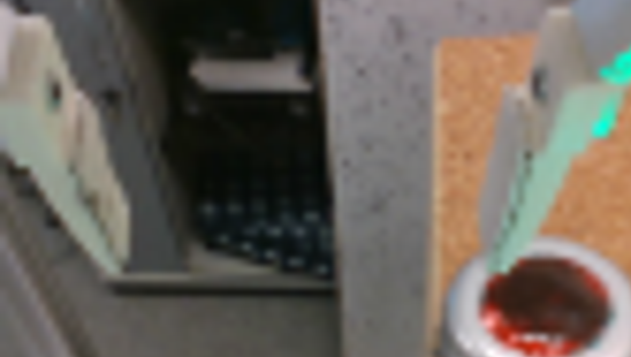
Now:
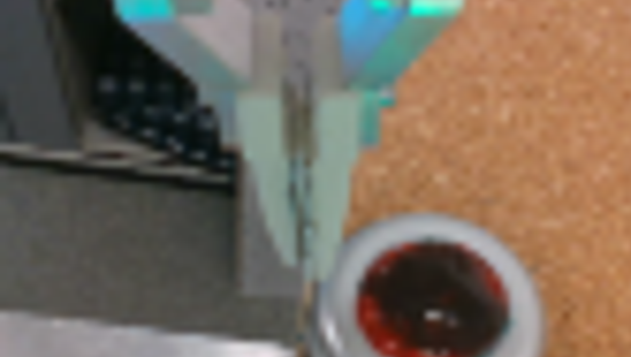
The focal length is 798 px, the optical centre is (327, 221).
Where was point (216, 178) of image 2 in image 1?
[315, 284]
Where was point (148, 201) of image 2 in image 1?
[253, 313]
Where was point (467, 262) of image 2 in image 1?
[569, 269]
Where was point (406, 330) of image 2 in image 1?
[527, 327]
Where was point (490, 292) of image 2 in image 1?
[594, 291]
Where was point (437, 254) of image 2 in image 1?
[544, 266]
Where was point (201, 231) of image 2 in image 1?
[305, 337]
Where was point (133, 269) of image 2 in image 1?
out of view
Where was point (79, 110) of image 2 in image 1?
[184, 233]
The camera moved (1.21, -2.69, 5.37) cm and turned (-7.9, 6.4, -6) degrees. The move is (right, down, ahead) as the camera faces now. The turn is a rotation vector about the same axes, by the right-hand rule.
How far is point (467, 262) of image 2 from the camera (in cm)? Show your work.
Match in image 1: (569, 269)
Lens distortion: small
With the camera's turn undone = (569, 269) rotated by (7.9, -6.4, 6) degrees = (474, 179)
Parallax in y = 179 - 262 = -83 px
Pixels from centre = 179 - 221 = -42 px
Depth = (focal length * move down - pixels from centre * move ahead) / parallax = (798 * (-2.69) - (-42) * 5.37) / (-83) = (-2146.62 - (-225.54)) / (-83) = -1921.08 / (-83) = 23.1 cm
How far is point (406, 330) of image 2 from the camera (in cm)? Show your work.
Match in image 1: (527, 327)
Lens distortion: small
With the camera's turn undone = (527, 327) rotated by (7.9, -6.4, 6) degrees = (427, 230)
Parallax in y = 230 - 330 = -100 px
Pixels from centre = 230 - 221 = 9 px
Depth = (focal length * move down - pixels from centre * move ahead) / parallax = (798 * (-2.69) - 9 * 5.37) / (-100) = (-2146.62 - 48.33) / (-100) = -2194.95 / (-100) = 21.9 cm
